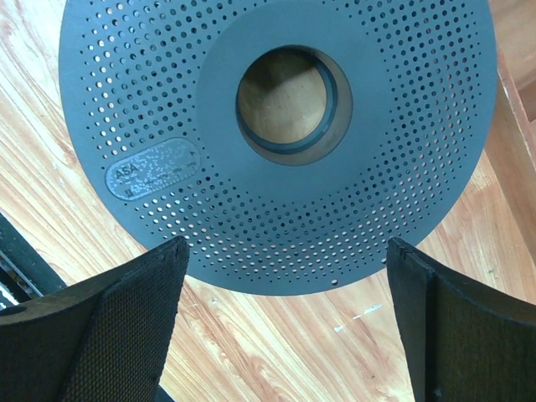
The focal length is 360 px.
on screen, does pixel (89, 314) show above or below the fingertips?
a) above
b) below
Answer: b)
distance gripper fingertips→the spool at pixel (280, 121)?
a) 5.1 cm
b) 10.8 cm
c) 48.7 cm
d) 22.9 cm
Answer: b)
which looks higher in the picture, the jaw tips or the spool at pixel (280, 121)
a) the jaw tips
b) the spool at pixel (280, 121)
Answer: b)
